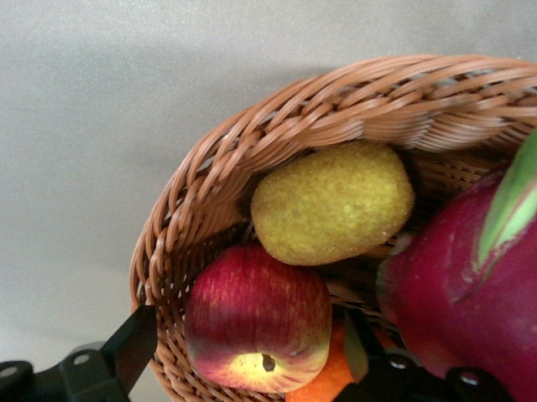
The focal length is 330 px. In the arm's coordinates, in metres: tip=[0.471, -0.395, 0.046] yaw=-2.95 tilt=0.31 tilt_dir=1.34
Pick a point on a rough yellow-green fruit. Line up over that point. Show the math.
Rough yellow-green fruit: at (331, 201)
Where the gripper would land: (250, 327)
Gap right in the image ~ 0.036 m
Gap up in the image ~ 0.076 m
Image right, in the arm's axes = (cos(yaw), sin(yaw)) = (cos(-2.95), sin(-2.95)) = (-0.982, -0.190)
Image up, in the arm's axes = (-sin(yaw), cos(yaw)) = (0.190, -0.982)
Move = gap right * image right + gap up * image up = 0.036 * (-0.982, -0.190) + 0.076 * (0.190, -0.982) = (-0.021, -0.081) m
Target = tip + move = (0.471, -0.395) + (-0.021, -0.081) = (0.450, -0.476) m
Length of the move = sqrt((-0.021)**2 + (-0.081)**2) = 0.084 m
Lined up to begin with (within 0.02 m)? 0.084 >= 0.02, so no
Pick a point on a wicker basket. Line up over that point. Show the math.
Wicker basket: at (219, 167)
Where the gripper would land: (250, 327)
Gap right in the image ~ -0.005 m
Gap up in the image ~ 0.088 m
Image right, in the arm's axes = (cos(yaw), sin(yaw)) = (cos(-2.95), sin(-2.95)) = (-0.982, -0.190)
Image up, in the arm's axes = (-sin(yaw), cos(yaw)) = (0.190, -0.982)
Move = gap right * image right + gap up * image up = -0.005 * (-0.982, -0.190) + 0.088 * (0.190, -0.982) = (0.022, -0.085) m
Target = tip + move = (0.471, -0.395) + (0.022, -0.085) = (0.493, -0.480) m
Length of the move = sqrt(0.022**2 + (-0.085)**2) = 0.088 m
Lined up to begin with (within 0.02 m)? 0.088 >= 0.02, so no
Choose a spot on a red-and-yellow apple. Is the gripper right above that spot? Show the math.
Red-and-yellow apple: at (257, 315)
Where the gripper would land: (250, 327)
Gap right in the image ~ 0.007 m
Gap up in the image ~ 0.026 m
Image right, in the arm's axes = (cos(yaw), sin(yaw)) = (cos(-2.95), sin(-2.95)) = (-0.982, -0.190)
Image up, in the arm's axes = (-sin(yaw), cos(yaw)) = (0.190, -0.982)
Move = gap right * image right + gap up * image up = 0.007 * (-0.982, -0.190) + 0.026 * (0.190, -0.982) = (-0.002, -0.027) m
Target = tip + move = (0.471, -0.395) + (-0.002, -0.027) = (0.469, -0.422) m
Length of the move = sqrt((-0.002)**2 + (-0.027)**2) = 0.027 m
Lined up (within 0.02 m)? 0.027 >= 0.02, so no
